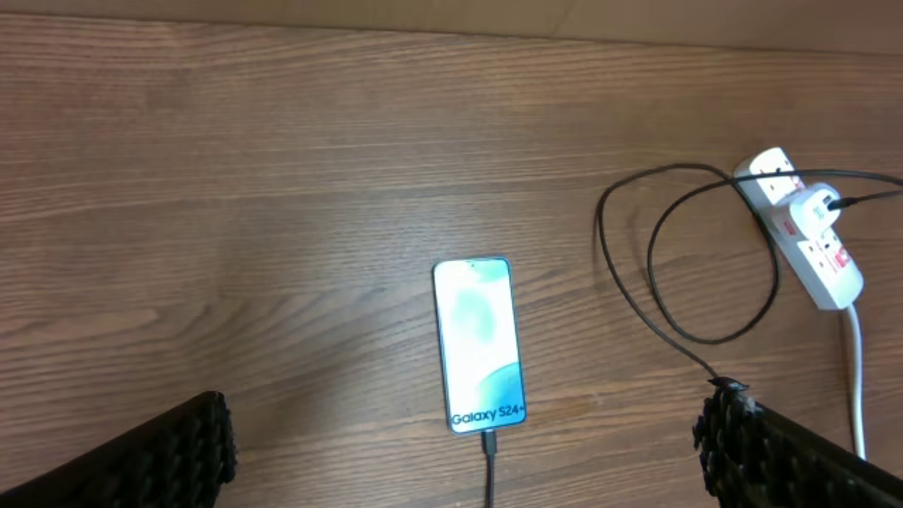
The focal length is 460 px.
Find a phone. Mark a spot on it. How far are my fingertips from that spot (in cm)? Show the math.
Where the fingertips would meet: at (448, 417), depth ~ 9.5 cm
Phone: at (471, 281), depth ~ 43.6 cm
Forward = object depth - fingertip depth = 43.6 - 9.5 = 34.1 cm
Right of the fingertips ~ 1.9 cm
Down from the fingertips ~ -0.9 cm
Distance = sqrt(forward**2 + right**2 + down**2) = sqrt(34.1**2 + 1.9**2 + (-0.9)**2) = 34.2 cm
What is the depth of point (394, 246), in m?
0.431
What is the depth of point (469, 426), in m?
0.418
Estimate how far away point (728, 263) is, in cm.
52.9
